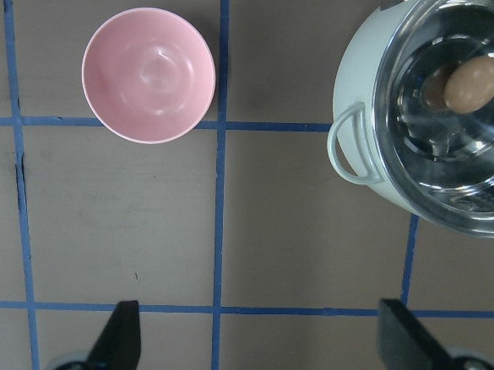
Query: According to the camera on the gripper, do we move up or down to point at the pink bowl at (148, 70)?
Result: up
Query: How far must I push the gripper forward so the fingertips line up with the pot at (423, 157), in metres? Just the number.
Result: 0.261
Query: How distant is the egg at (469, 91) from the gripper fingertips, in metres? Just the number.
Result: 0.338
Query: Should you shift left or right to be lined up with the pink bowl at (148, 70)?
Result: left
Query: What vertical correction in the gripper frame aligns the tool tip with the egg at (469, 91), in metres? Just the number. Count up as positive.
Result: 0.109
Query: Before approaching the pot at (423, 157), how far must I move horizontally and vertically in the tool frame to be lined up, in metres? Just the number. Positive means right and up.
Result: (0.198, 0.043)
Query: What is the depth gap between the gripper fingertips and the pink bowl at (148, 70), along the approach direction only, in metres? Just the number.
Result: 0.293
